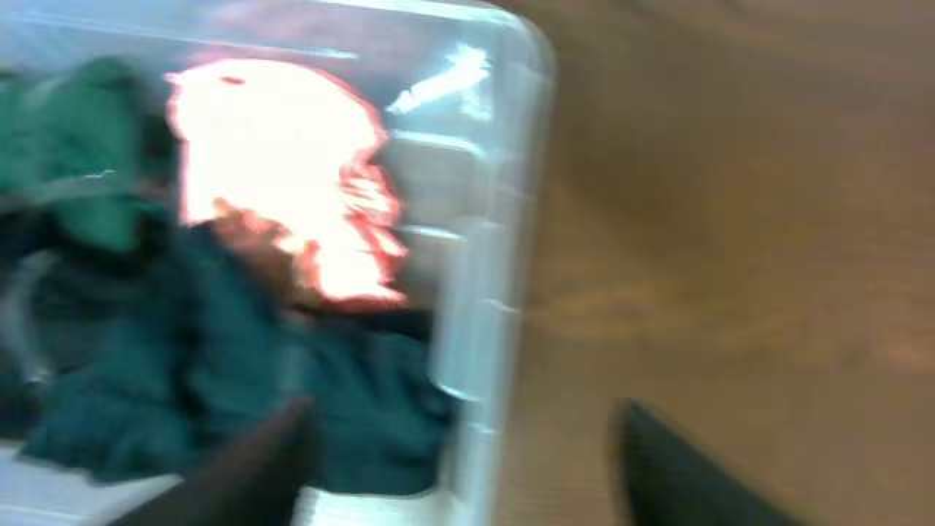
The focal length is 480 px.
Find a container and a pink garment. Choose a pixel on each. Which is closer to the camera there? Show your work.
Container: at (446, 60), depth ~ 36.3 cm
Pink garment: at (281, 133), depth ~ 27.5 cm
Comparison: 27.5 < 36.3
Closer: pink garment
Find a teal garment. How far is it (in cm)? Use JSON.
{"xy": [202, 364], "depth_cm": 25.0}
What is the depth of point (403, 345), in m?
0.255
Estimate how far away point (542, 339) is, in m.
0.332
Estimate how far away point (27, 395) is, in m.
0.262
